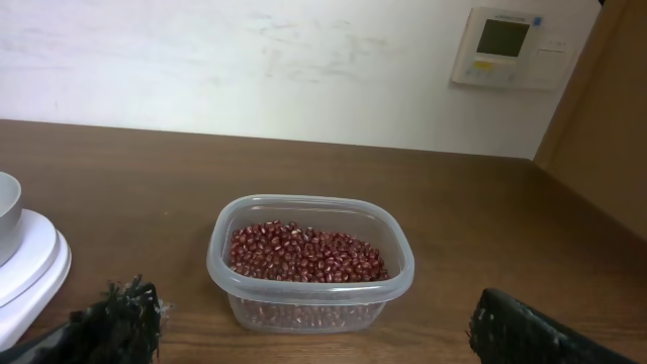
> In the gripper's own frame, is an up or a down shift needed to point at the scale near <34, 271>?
In the tool frame, pointing straight at the scale near <34, 271> requires the gripper to move down.
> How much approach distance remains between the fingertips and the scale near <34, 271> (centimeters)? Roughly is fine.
13 centimeters from the fingertips.
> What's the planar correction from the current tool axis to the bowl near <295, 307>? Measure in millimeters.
In the tool frame, pointing the fingers straight at the bowl near <295, 307> calls for a shift of 19 millimeters left and 114 millimeters down.
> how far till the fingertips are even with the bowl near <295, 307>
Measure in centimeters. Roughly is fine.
I'd say 11 centimeters.
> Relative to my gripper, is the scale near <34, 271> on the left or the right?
The answer is left.
